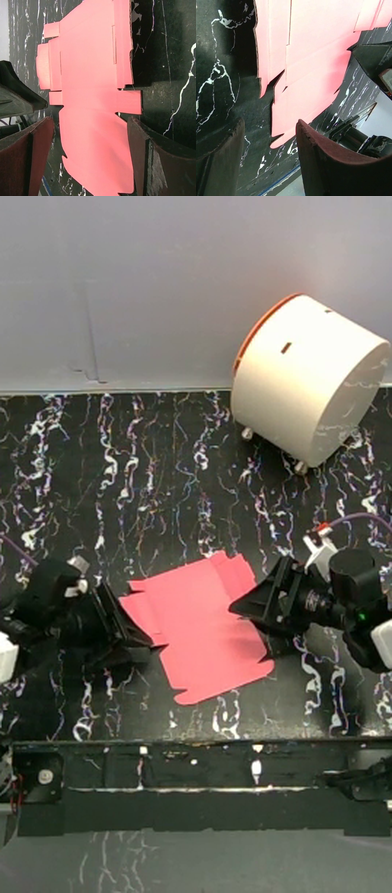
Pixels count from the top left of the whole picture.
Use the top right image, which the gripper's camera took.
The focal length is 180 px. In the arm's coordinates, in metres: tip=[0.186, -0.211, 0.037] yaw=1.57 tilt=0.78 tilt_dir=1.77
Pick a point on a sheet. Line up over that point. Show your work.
Sheet: at (306, 61)
Where the gripper would land: (251, 106)
Offset right in the image ≈ 0.072 m
Offset up in the image ≈ 0.020 m
Image right, in the arm's axes = (cos(yaw), sin(yaw)) = (cos(1.57), sin(1.57)) = (0.001, 1.000)
Image up, in the arm's axes = (-sin(yaw), cos(yaw)) = (-1.000, 0.001)
Move = offset right * image right + offset up * image up = 0.072 * (0.001, 1.000) + 0.020 * (-1.000, 0.001) = (-0.020, 0.072) m
New position = tip + move = (0.186, -0.211) + (-0.020, 0.072) = (0.166, -0.139) m
Length of the move = sqrt((-0.020)^2 + 0.072^2) = 0.075 m
Lined up to begin with (within 0.02 m)? 0.075 >= 0.02, so no
